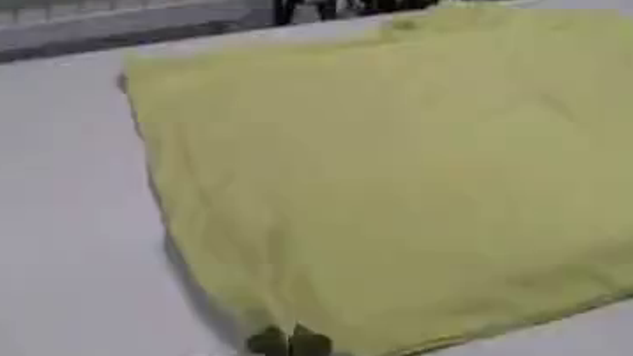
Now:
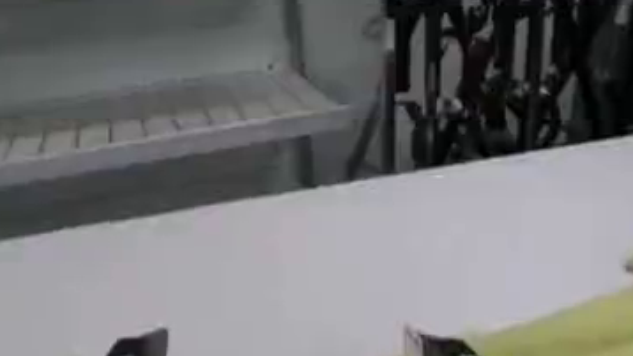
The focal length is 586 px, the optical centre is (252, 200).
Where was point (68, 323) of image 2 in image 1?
out of view
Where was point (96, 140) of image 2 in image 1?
[0, 22]
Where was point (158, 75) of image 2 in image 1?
out of view
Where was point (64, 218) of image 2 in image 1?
out of view
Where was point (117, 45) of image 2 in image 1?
out of view
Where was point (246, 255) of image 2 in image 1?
[88, 85]
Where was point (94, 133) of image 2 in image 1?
out of view
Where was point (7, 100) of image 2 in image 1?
out of view
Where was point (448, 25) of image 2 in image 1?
out of view
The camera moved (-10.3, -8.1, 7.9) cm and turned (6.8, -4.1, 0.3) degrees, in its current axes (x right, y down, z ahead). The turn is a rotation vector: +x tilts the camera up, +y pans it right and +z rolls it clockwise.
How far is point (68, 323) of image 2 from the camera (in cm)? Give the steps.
Match in image 1: out of view, so can't triangulate
Depth by eye ≈ 38.9 cm
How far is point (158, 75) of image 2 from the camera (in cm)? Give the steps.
Match in image 1: out of view, so can't triangulate
Depth by eye ≈ 130.1 cm
